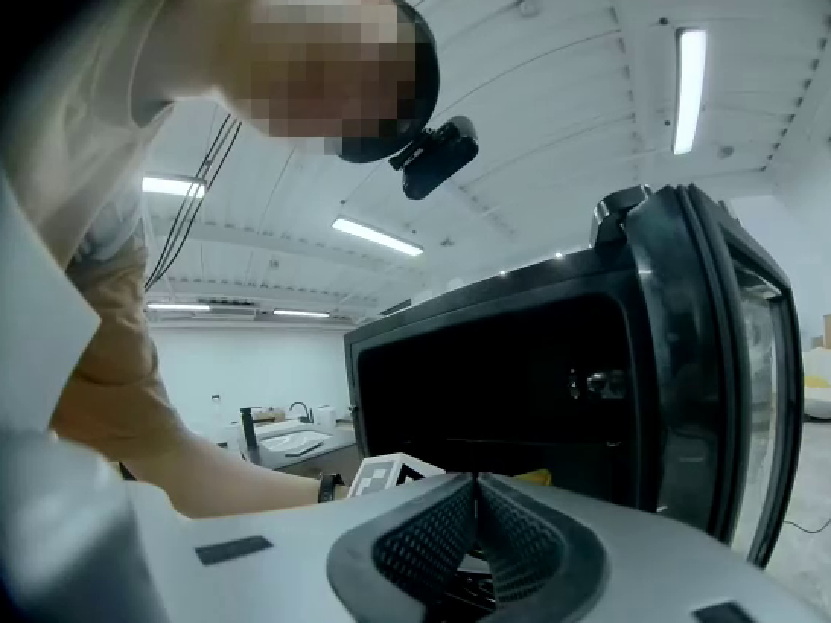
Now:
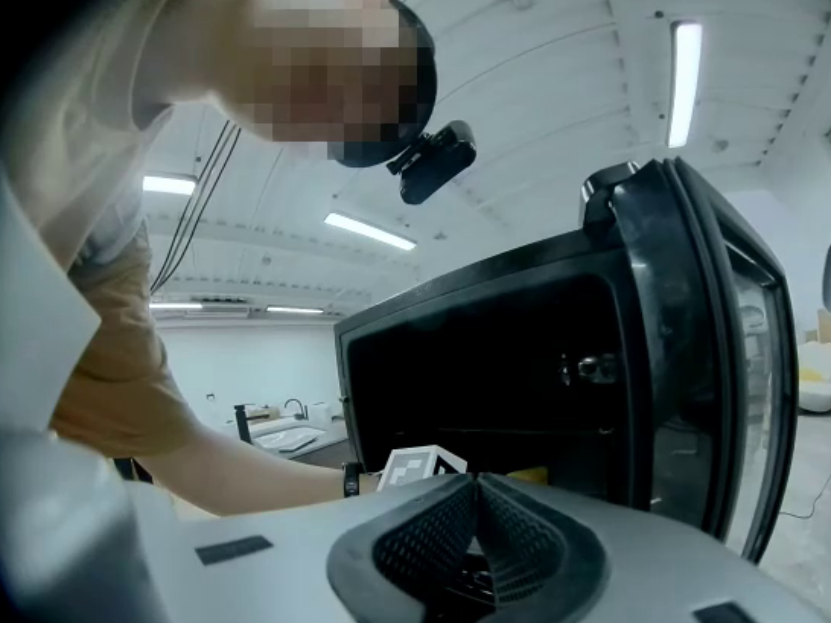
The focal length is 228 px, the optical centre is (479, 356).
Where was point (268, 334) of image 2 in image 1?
[275, 336]
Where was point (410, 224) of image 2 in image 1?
[417, 230]
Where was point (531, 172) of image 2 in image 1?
[537, 180]
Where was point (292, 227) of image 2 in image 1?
[301, 232]
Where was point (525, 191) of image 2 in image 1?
[531, 198]
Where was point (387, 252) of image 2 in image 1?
[393, 257]
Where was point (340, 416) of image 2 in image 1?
[345, 420]
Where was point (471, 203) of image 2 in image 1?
[477, 210]
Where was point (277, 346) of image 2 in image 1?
[283, 349]
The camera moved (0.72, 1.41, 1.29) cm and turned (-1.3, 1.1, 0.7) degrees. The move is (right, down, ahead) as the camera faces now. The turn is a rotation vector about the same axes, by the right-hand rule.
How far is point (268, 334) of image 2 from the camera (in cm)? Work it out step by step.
In image 1: (275, 336)
Lens distortion: too large to triangulate
Depth ~ 391.4 cm
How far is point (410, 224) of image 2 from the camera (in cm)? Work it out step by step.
In image 1: (417, 230)
Lens distortion: too large to triangulate
Depth ~ 271.8 cm
